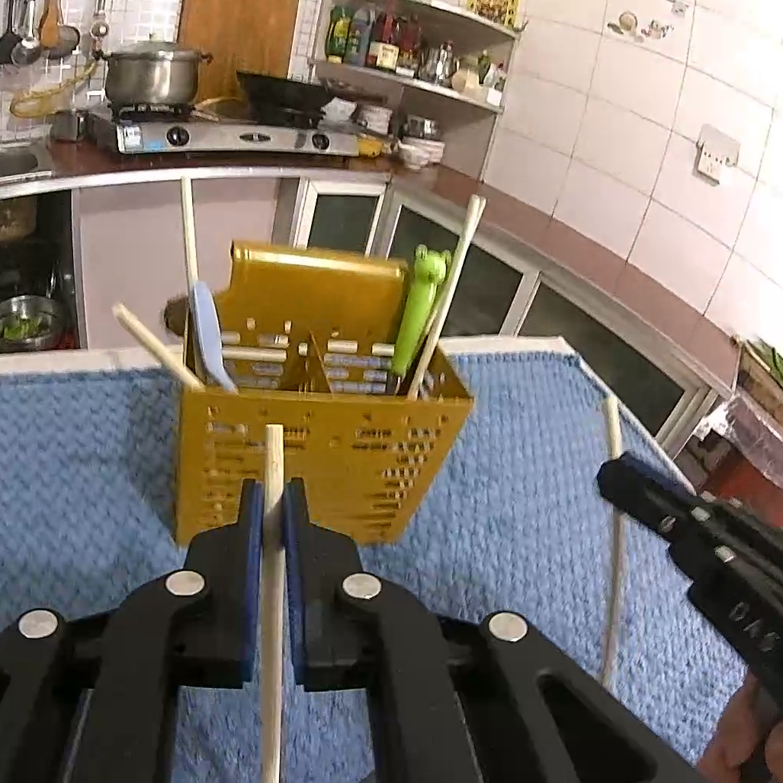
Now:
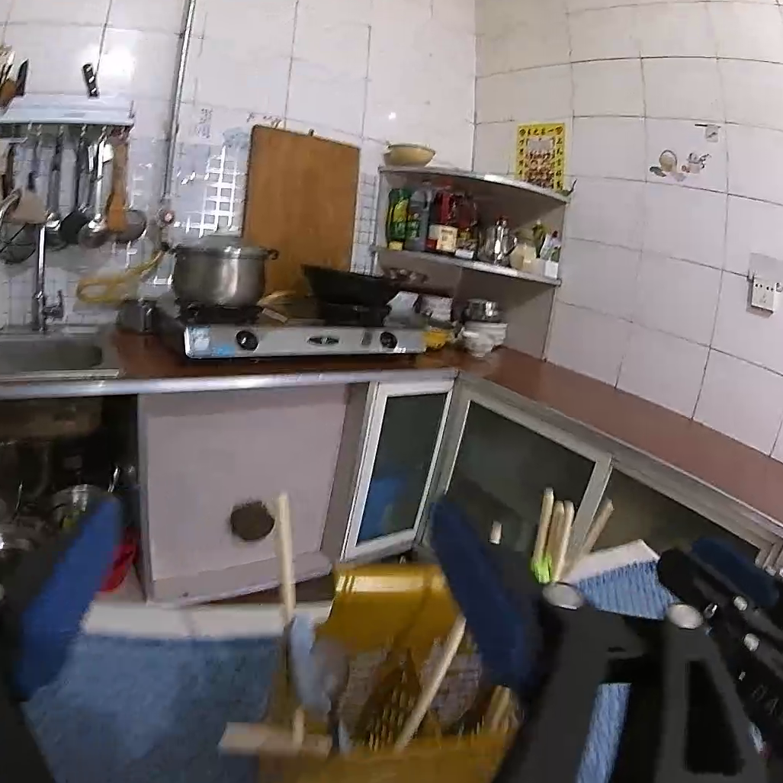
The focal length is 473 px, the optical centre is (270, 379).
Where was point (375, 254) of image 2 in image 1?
[313, 66]
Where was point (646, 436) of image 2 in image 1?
[576, 259]
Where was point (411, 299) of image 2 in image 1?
[348, 109]
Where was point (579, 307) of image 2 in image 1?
[520, 136]
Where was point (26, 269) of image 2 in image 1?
out of view
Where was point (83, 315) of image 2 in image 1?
[16, 131]
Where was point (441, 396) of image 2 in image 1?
[373, 199]
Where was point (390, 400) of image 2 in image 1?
[321, 197]
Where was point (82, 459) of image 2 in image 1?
[20, 273]
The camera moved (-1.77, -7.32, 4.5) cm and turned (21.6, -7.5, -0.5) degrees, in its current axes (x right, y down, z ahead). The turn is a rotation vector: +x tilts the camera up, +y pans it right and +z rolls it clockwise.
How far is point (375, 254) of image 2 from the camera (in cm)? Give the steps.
In image 1: (313, 66)
Lens distortion: too large to triangulate
Depth by eye: about 178.9 cm
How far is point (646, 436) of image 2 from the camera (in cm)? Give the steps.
In image 1: (576, 259)
Lens distortion: too large to triangulate
Depth by eye: about 89.0 cm
